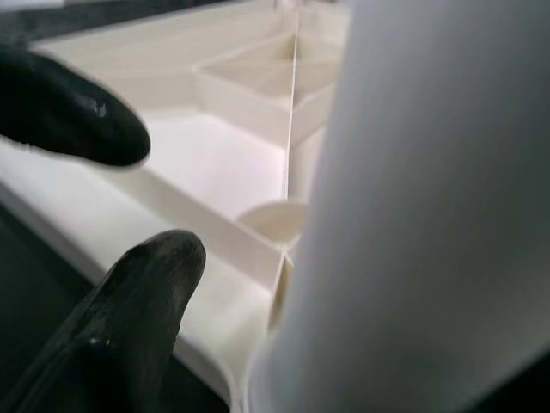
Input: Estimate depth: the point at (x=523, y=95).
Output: 3.0 inches
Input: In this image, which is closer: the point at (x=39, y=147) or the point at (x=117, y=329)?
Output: The point at (x=117, y=329)
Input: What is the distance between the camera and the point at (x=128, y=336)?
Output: 2.4 inches
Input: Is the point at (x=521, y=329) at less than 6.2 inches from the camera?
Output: Yep
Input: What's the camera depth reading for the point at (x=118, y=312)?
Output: 2.4 inches
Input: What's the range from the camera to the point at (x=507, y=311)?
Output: 2.6 inches
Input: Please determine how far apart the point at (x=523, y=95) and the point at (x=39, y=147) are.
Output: 4.9 inches
